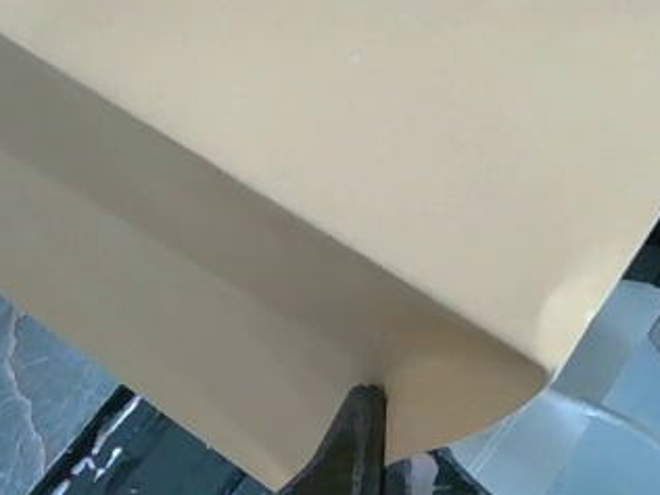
Is the spot at pixel (516, 320) or the spot at pixel (575, 473) the nearer one? Tell me briefly.
Going with the spot at pixel (516, 320).
Distance of the spot at pixel (72, 95) from the lens, in centimeters? Tell me briefly.
Approximately 12.1 centimetres.
Say the depth of the spot at pixel (521, 30). Use centimeters. Tell me briefly.
Approximately 12.0 centimetres.
In this picture, how far from the camera is the spot at pixel (379, 209), in centimeters? Tell me briefly.
It's 11.1 centimetres away.
Need depth of the spot at pixel (328, 274) from the camera. Use centimeters. Tell me briefly.
11.7 centimetres, roughly.
What depth does the camera see the spot at pixel (287, 138) at, in centimeters? Tell me briefly.
Around 11.4 centimetres.
Report the point-to-point distance between the spot at pixel (72, 95) and the spot at pixel (516, 320). Use centimeters. Tell me briefly.
Looks like 6.5 centimetres.
